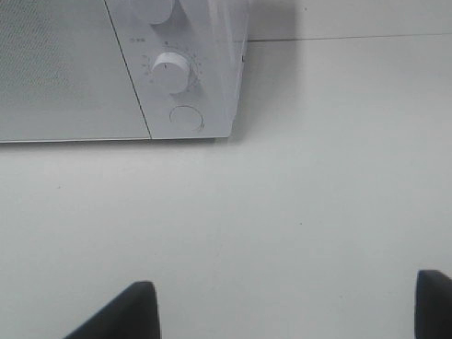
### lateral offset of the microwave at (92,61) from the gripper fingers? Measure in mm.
Left by 174 millimeters

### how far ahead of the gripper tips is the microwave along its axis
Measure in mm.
365 millimeters

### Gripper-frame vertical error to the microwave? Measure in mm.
Up by 25 millimeters

